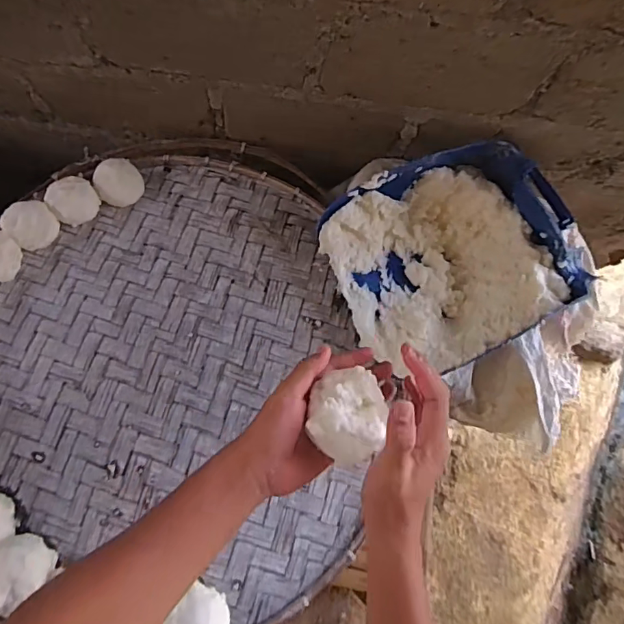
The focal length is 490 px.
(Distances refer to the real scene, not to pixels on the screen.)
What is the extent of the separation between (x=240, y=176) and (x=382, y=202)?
0.26 m

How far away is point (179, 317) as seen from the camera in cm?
74.3

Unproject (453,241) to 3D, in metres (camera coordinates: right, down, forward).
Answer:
(0.229, -0.126, 0.822)

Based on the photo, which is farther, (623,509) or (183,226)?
(623,509)

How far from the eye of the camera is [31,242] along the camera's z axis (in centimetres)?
73.3

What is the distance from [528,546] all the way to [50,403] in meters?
1.21

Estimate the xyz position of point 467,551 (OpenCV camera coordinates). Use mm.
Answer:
(362, 552, 1344)

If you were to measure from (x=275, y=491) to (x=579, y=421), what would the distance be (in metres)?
1.25

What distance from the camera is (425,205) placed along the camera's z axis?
811 mm

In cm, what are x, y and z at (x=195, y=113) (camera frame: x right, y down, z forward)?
(-19.9, -34.0, 76.5)

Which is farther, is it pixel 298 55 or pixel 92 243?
pixel 92 243

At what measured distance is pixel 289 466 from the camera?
1.547 feet

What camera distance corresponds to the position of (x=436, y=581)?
4.306 ft

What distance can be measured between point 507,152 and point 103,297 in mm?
673

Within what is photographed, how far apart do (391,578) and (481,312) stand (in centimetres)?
42.3

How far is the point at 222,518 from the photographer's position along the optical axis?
0.45 meters

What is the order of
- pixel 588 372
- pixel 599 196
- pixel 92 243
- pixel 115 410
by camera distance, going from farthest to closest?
pixel 588 372 → pixel 599 196 → pixel 92 243 → pixel 115 410

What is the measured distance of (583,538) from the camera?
58.24 inches

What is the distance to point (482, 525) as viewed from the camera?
1354 mm

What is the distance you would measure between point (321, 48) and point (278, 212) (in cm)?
29.0

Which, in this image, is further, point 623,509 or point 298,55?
point 623,509

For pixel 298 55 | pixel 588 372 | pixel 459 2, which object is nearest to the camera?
pixel 459 2

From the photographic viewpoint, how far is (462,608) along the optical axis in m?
1.32
